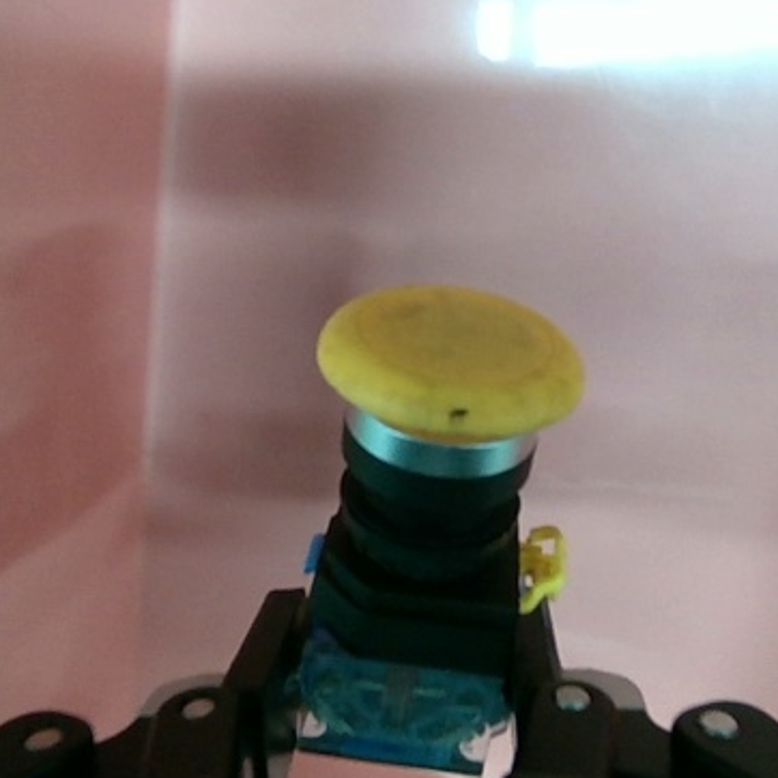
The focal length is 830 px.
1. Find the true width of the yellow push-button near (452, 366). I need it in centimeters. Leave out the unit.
3.9
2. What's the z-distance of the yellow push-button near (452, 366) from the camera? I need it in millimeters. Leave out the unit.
118
